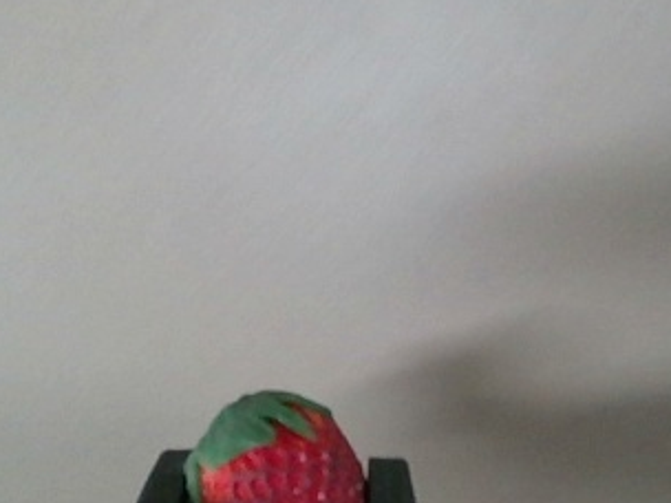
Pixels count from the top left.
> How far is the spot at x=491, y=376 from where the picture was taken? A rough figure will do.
9 inches.
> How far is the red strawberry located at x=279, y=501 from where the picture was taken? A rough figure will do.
6 inches.
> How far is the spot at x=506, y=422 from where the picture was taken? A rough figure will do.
9 inches.
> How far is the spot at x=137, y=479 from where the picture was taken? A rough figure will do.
10 inches.
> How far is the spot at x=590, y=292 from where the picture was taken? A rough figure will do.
8 inches.
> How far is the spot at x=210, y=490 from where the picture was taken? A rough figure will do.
6 inches.
